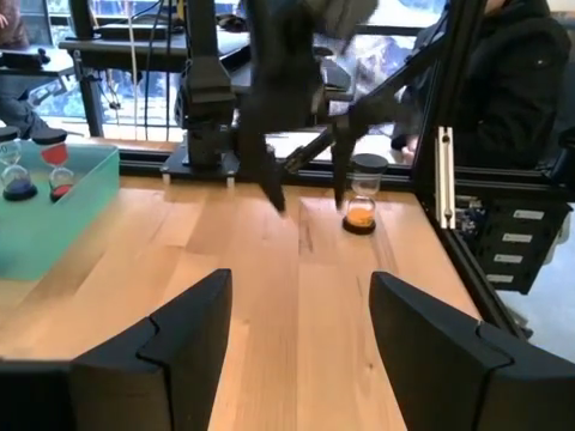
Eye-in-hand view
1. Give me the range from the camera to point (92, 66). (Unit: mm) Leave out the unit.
1030
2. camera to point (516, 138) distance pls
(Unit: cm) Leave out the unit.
105.7
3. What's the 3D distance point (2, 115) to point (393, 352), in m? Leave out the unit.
2.935
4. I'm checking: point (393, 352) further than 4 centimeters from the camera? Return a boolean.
True
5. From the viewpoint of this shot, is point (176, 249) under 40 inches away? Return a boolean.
True
